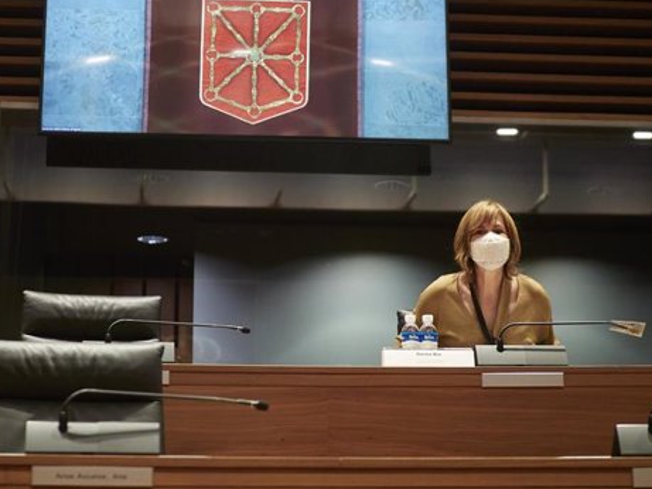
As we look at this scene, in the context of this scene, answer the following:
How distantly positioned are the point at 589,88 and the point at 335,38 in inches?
54.9

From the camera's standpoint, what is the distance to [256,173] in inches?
232

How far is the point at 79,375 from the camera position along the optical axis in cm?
333

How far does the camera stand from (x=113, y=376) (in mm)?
3311

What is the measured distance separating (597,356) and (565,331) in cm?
19

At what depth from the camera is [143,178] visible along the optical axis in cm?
578

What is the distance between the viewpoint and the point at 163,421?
3.53m

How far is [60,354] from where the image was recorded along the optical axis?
3351mm

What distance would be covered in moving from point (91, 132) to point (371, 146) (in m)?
1.36

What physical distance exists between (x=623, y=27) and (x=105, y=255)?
2945mm

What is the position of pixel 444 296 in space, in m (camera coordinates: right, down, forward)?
(0.44, 0.19, 4.47)

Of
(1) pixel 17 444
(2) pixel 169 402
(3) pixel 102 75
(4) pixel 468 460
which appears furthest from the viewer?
(3) pixel 102 75

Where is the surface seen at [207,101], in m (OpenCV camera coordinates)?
(-0.57, -0.69, 5.77)

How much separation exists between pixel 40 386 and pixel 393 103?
292 cm

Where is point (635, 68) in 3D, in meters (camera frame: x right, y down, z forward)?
(1.62, -0.92, 6.36)

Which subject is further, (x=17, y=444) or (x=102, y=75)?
(x=102, y=75)

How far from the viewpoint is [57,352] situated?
11.0 feet

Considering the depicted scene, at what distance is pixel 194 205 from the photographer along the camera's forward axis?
5834 millimetres

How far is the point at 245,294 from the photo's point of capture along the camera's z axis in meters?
5.71

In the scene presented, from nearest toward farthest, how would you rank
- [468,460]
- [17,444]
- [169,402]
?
[468,460], [17,444], [169,402]

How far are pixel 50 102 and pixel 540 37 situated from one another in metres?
2.56

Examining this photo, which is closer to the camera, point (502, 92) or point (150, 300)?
point (150, 300)

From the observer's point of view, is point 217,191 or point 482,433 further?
point 217,191
